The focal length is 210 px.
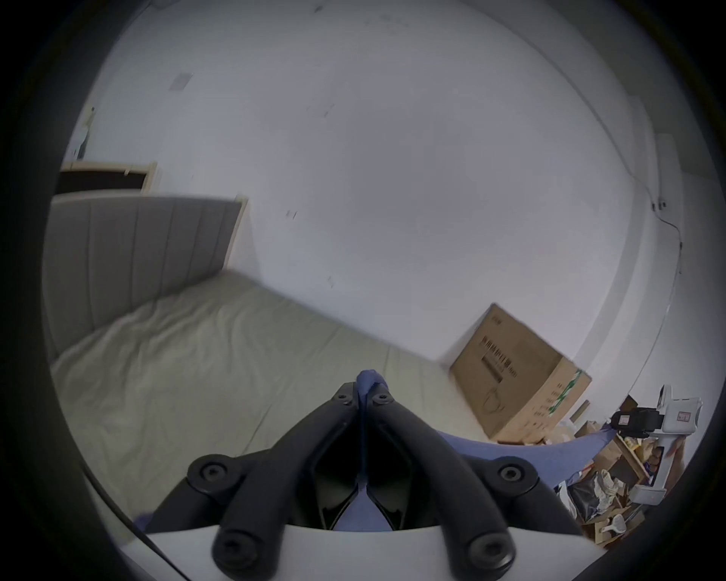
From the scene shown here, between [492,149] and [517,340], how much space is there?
1.030 m

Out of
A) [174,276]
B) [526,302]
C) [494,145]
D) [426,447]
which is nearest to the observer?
[426,447]

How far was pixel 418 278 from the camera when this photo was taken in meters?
1.103

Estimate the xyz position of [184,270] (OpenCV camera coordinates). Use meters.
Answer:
(-0.708, -0.081, 0.654)

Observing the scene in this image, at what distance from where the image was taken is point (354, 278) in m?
1.096

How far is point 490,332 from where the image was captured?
42.77 inches

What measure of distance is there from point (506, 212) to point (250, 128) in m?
1.474

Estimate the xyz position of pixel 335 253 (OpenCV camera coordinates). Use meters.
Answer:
(-0.143, -0.190, 1.056)

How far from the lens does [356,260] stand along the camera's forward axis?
3.512 feet

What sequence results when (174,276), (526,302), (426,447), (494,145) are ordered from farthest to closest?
(526,302) → (494,145) → (174,276) → (426,447)

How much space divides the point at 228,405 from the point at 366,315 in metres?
0.837

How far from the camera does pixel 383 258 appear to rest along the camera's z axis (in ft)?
3.507

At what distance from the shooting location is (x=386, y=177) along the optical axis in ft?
3.100

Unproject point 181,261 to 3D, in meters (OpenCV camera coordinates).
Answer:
(-0.689, -0.113, 0.614)

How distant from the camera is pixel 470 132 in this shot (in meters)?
0.847

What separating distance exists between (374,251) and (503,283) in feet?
2.620

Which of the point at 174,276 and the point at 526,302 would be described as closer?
the point at 174,276

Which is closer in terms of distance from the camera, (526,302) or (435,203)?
(435,203)

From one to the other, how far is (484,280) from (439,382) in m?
0.625

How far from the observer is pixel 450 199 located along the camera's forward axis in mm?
975

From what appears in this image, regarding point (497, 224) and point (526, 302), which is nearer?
point (497, 224)

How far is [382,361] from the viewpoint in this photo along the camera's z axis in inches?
38.16

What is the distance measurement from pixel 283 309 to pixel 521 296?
4.607ft
